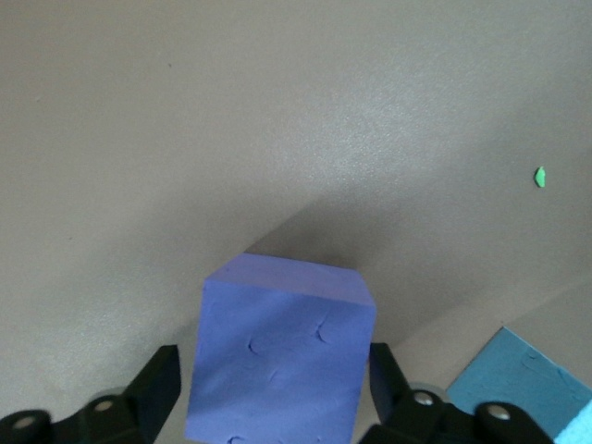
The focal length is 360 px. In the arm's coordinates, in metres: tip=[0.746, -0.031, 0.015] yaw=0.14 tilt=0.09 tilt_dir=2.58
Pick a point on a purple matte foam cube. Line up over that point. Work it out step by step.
Purple matte foam cube: at (280, 355)
Where the gripper would land: (274, 353)
Error right in the image: about 0.007 m
Error up in the image: about 0.016 m
Image right, in the arm's axes = (cos(yaw), sin(yaw)) = (cos(0.14), sin(0.14)) = (0.990, 0.140)
Image up, in the arm's axes = (-sin(yaw), cos(yaw)) = (-0.140, 0.990)
Move = error right * image right + error up * image up = 0.007 * (0.990, 0.140) + 0.016 * (-0.140, 0.990) = (0.005, 0.017) m
Target = tip + move = (0.746, -0.031) + (0.005, 0.017) = (0.751, -0.014) m
Distance to move = sqrt(0.005^2 + 0.017^2) = 0.018 m
Already lined up (within 0.02 m)? 0.018 < 0.02, so yes
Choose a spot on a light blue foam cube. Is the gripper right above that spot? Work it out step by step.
Light blue foam cube: at (527, 383)
Where the gripper would land: (274, 353)
Error right in the image: about 0.102 m
Error up in the image: about -0.003 m
Image right, in the arm's axes = (cos(yaw), sin(yaw)) = (cos(0.14), sin(0.14)) = (0.990, 0.140)
Image up, in the arm's axes = (-sin(yaw), cos(yaw)) = (-0.140, 0.990)
Move = error right * image right + error up * image up = 0.102 * (0.990, 0.140) + (-0.003) * (-0.140, 0.990) = (0.101, 0.011) m
Target = tip + move = (0.746, -0.031) + (0.101, 0.011) = (0.847, -0.020) m
Distance to move = sqrt(0.101^2 + 0.011^2) = 0.102 m
Lined up (within 0.02 m)? 0.102 >= 0.02, so no
